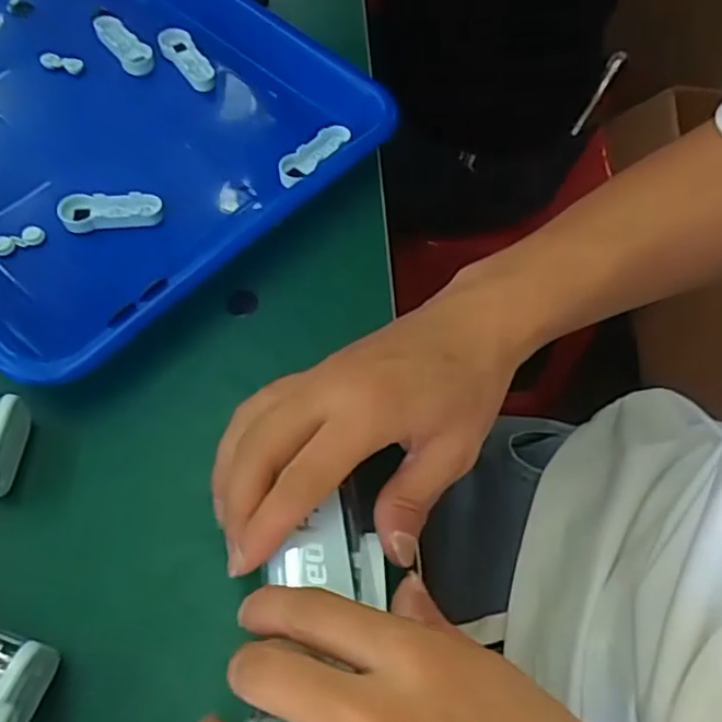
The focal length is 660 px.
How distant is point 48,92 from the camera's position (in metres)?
0.38

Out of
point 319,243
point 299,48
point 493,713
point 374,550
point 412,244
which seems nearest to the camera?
point 493,713

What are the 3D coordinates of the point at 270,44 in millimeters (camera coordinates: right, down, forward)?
(-53, -187, 391)

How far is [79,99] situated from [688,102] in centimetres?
106.2

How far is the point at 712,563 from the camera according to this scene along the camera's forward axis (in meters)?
0.23

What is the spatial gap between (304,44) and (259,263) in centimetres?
14.3

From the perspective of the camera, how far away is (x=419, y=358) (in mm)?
253

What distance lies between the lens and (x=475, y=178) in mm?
656

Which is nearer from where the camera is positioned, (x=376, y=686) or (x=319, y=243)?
(x=376, y=686)

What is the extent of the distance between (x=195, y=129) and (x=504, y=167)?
0.36 metres

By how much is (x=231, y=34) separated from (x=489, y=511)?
323mm

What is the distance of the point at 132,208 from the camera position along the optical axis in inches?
13.44

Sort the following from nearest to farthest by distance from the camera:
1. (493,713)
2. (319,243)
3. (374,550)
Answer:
(493,713) < (374,550) < (319,243)

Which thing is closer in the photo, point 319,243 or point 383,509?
point 383,509

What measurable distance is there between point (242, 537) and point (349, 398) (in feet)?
0.21

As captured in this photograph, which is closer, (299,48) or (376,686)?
(376,686)

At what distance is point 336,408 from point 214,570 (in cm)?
8.8

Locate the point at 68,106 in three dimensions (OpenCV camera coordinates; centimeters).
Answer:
(-16.9, -14.7, 38.1)

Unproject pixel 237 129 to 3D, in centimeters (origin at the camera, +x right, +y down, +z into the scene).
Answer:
(-7.3, -13.7, 39.3)

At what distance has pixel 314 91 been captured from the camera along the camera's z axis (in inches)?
15.18

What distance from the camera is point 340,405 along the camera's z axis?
24.3 cm

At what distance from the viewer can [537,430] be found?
444 mm

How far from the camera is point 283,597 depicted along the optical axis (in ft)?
0.70
